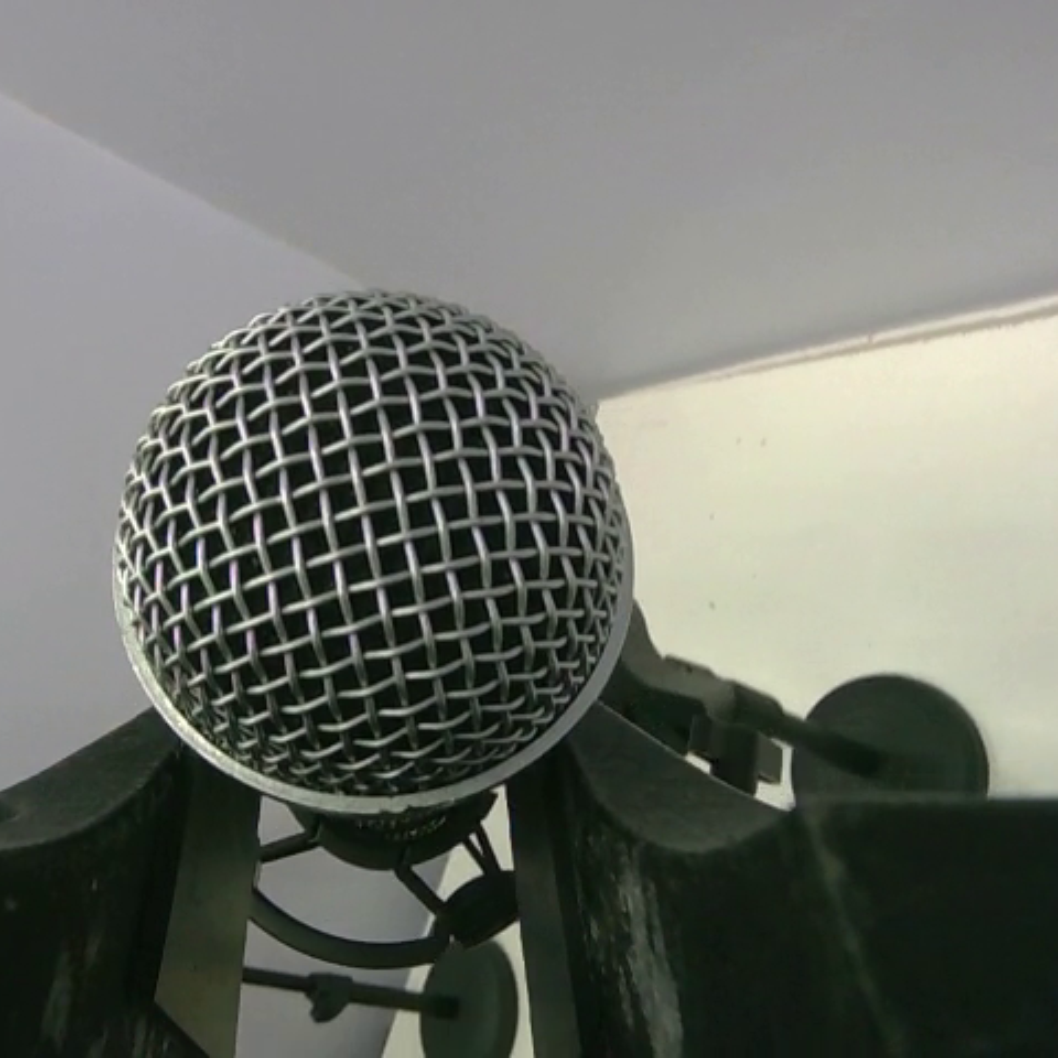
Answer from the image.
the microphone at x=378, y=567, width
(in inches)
Something like 2.1 inches.
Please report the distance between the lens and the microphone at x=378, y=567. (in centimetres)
Looks like 7.7 centimetres.
